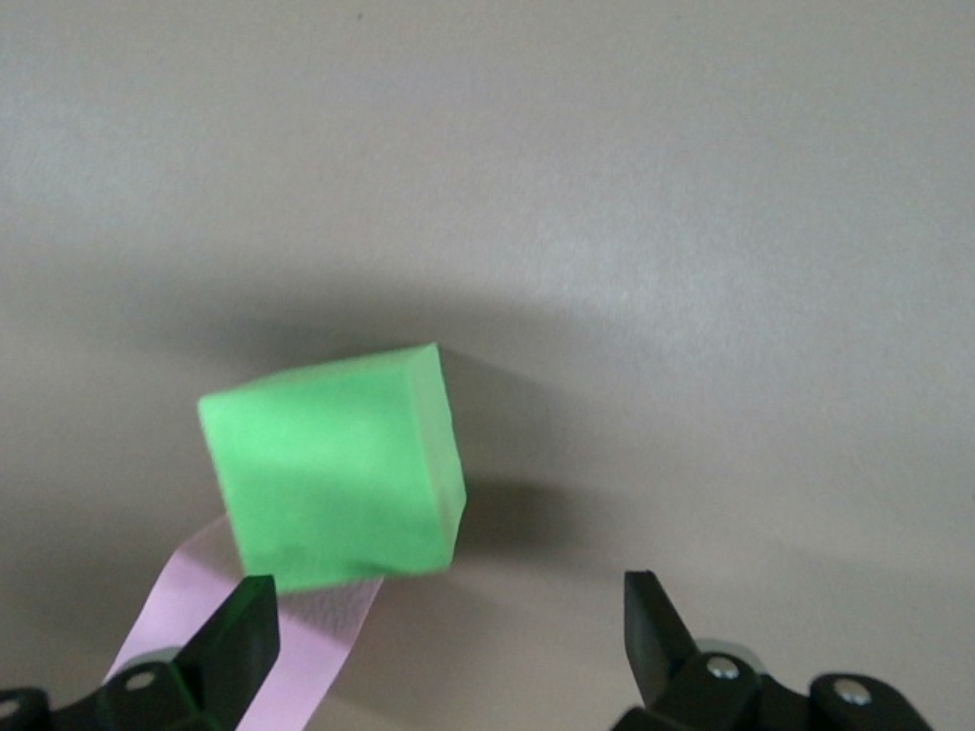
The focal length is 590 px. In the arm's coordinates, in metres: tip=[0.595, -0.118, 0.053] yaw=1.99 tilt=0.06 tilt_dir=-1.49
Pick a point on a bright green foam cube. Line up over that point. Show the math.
Bright green foam cube: at (337, 460)
Spot straight below the gripper: (468, 514)
Error right in the image: about -0.028 m
Error up in the image: about 0.037 m
Image right, in the arm's axes = (cos(yaw), sin(yaw)) = (cos(1.99), sin(1.99)) = (-0.407, 0.913)
Image up, in the arm's axes = (-sin(yaw), cos(yaw)) = (-0.913, -0.407)
Move = error right * image right + error up * image up = -0.028 * (-0.407, 0.913) + 0.037 * (-0.913, -0.407) = (-0.022, -0.041) m
Goal = tip + move = (0.595, -0.118) + (-0.022, -0.041) = (0.573, -0.159) m
Length of the move = sqrt((-0.022)^2 + (-0.041)^2) = 0.047 m
Lined up before moving (within 0.02 m)? 0.047 >= 0.02, so no
